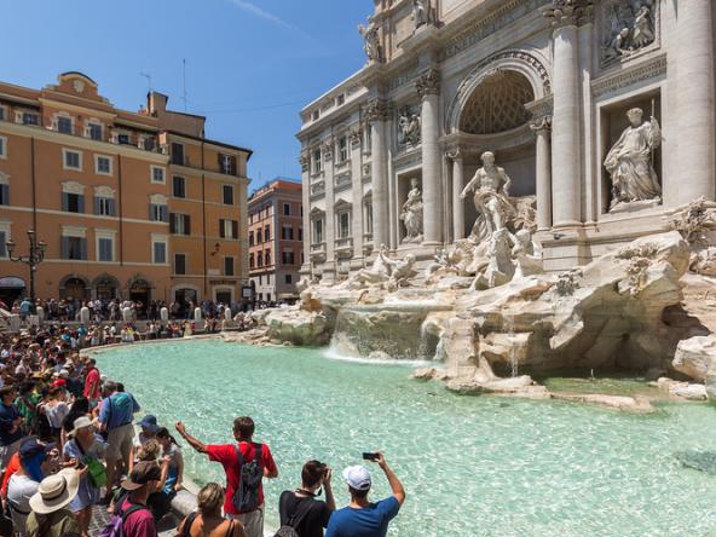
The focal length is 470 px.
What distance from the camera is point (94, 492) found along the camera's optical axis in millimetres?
4030

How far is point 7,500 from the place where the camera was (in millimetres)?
3686

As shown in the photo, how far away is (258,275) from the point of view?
170 feet

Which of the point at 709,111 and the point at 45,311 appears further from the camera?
the point at 45,311

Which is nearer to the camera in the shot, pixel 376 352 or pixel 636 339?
pixel 636 339

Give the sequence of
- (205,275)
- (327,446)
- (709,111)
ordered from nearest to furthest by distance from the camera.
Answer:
(327,446)
(709,111)
(205,275)

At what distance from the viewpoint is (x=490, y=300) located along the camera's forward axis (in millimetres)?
12013

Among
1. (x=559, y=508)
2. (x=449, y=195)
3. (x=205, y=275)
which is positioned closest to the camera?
(x=559, y=508)

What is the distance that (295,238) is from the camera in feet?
165

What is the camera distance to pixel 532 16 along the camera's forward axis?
17.7m

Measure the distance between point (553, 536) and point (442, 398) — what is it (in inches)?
175

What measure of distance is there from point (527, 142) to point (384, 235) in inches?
351

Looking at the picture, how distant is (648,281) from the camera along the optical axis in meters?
9.82

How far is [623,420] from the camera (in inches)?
282

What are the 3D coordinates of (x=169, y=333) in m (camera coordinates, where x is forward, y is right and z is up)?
(22.47, -8.95, -3.06)

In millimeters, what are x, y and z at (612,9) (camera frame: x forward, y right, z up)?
(15699, 8676, 8844)

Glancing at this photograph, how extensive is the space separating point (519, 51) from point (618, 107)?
4743 mm

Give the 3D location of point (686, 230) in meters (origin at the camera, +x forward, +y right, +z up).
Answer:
(13.07, 9.19, 1.07)

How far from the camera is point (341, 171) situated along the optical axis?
2963 cm

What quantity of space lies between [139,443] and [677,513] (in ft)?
17.5

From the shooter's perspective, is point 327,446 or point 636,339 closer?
point 327,446

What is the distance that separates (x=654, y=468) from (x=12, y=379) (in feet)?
28.2

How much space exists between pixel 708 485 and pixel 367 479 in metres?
4.41
